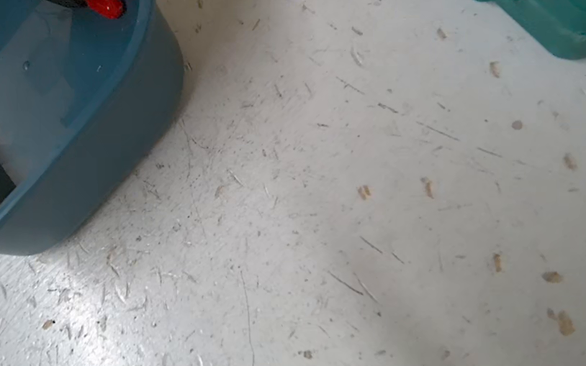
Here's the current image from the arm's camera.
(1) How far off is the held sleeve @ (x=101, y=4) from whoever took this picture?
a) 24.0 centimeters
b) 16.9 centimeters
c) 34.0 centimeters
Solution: a
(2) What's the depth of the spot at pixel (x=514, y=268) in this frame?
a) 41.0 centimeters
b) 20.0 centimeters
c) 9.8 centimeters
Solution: b
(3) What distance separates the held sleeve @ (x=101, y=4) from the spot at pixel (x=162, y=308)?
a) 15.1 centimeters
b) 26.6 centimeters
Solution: a
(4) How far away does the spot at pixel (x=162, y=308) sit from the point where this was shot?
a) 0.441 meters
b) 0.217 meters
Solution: b
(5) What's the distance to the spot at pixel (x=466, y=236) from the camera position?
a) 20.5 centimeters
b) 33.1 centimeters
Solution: a
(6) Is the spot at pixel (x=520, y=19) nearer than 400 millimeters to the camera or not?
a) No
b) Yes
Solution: b
